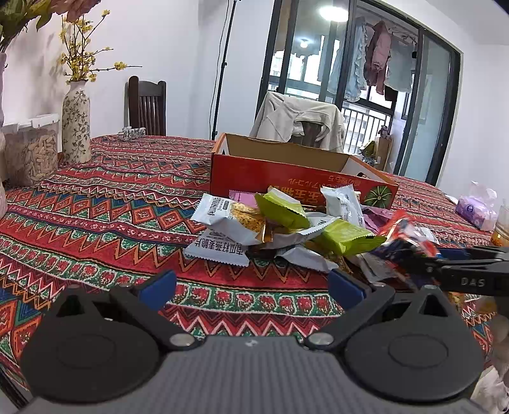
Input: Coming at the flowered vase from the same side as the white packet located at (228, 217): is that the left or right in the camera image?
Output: Right
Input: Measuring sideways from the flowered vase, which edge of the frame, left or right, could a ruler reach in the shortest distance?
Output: Left
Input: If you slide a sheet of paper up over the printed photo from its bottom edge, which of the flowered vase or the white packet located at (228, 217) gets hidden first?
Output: The white packet
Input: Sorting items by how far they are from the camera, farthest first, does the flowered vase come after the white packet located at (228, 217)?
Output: No
